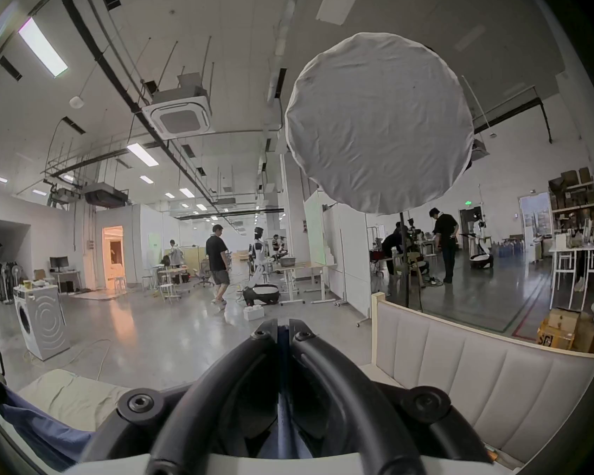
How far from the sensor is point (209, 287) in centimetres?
580.4

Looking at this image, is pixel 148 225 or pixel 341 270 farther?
pixel 148 225

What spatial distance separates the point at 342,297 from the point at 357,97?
331.9 cm

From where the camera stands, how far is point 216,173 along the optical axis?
7599 mm

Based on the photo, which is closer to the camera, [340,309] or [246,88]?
[340,309]

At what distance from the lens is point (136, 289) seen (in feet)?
17.152

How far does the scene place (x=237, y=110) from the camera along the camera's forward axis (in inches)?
192.56

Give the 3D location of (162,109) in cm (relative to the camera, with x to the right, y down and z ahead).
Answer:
(-195.0, -190.7, 208.9)

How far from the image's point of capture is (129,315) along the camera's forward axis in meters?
2.876

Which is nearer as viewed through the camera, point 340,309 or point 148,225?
point 340,309

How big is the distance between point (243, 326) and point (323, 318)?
1223 millimetres

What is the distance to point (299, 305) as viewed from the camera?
3.649 m

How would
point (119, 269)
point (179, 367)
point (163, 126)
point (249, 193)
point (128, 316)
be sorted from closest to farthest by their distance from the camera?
point (179, 367) < point (163, 126) < point (128, 316) < point (119, 269) < point (249, 193)

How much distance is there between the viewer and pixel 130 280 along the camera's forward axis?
5116mm

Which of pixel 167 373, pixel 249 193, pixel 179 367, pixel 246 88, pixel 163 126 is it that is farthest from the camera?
pixel 249 193

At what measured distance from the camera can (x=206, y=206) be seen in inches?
278.78

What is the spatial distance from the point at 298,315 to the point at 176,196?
21.781 feet

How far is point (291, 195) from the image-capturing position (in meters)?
5.988

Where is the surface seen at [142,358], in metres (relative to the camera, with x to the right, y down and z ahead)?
(-1.784, 1.440, 1.568)

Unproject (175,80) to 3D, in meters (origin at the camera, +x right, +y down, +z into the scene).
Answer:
(-2.818, -3.768, 3.147)

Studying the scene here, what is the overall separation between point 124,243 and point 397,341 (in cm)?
784.3

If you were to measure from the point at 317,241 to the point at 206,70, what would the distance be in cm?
469.5

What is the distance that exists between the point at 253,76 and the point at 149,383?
5843 mm
